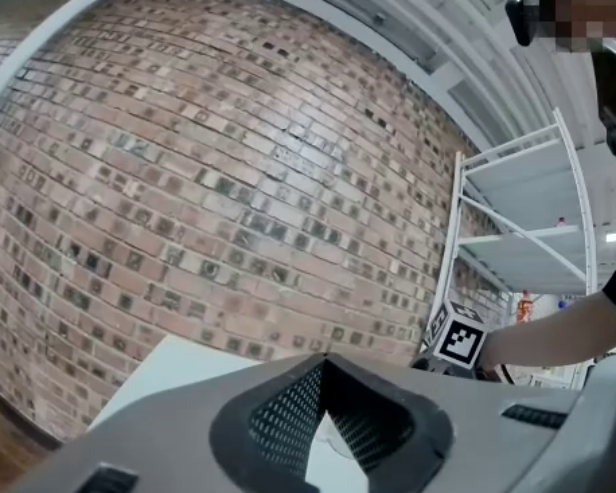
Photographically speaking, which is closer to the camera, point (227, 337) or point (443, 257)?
point (227, 337)

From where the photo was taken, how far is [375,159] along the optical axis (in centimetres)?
78.4

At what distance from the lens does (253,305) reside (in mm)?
588

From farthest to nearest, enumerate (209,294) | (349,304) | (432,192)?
(432,192), (349,304), (209,294)

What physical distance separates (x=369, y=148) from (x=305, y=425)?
89.6 cm

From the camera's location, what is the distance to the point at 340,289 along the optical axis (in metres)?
0.682

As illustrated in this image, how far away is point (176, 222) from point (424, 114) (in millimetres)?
1320

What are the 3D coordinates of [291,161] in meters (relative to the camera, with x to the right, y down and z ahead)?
(-0.060, -0.290, 0.664)

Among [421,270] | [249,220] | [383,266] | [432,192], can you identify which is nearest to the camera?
[249,220]

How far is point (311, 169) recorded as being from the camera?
685 millimetres

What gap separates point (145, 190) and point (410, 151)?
3.560ft

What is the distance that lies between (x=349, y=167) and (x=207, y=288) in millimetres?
640

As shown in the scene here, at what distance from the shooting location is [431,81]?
40.51 inches

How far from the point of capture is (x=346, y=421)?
8.1cm

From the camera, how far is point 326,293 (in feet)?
2.178

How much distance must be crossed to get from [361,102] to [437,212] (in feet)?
2.126

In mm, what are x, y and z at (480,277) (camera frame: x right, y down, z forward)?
(1059, 196, 993)

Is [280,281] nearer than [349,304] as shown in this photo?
Yes

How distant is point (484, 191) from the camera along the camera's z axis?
0.913 m

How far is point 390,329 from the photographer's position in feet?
2.416

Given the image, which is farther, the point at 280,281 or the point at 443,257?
the point at 443,257

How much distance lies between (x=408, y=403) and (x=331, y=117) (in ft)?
2.932

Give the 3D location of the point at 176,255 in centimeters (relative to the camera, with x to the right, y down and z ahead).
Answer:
(-37.3, 2.7, 53.2)
